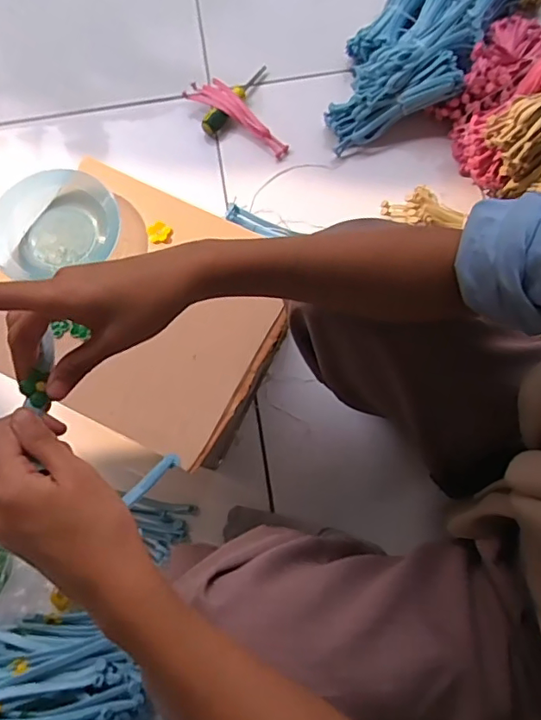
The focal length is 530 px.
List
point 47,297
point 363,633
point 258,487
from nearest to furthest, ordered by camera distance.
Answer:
point 47,297
point 363,633
point 258,487

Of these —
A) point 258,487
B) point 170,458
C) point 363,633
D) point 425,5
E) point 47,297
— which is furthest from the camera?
point 425,5

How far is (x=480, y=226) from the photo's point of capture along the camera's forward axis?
0.34 m

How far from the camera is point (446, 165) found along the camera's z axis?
0.85 meters

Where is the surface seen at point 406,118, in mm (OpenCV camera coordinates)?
(206, -366, 785)

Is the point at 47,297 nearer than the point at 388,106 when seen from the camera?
Yes

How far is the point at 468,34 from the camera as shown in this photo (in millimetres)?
747

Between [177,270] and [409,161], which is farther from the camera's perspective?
[409,161]

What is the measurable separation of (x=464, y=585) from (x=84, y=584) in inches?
11.56

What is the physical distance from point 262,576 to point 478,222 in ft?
0.89

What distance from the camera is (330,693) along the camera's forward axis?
32.4cm

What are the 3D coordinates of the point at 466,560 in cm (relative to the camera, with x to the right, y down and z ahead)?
(16.8, 17.2, 45.7)

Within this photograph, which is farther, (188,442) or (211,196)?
(211,196)

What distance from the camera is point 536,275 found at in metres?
0.31

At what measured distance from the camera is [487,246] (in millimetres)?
330

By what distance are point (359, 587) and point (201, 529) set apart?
1.191 feet

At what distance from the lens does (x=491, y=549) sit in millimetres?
435

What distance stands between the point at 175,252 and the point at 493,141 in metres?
0.56

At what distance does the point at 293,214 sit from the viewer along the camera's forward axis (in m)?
0.79

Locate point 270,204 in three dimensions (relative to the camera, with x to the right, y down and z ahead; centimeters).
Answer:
(0.0, -23.6, 79.9)

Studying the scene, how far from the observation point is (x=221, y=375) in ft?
1.66

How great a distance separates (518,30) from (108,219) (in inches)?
27.62

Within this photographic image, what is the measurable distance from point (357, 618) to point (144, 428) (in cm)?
24.7
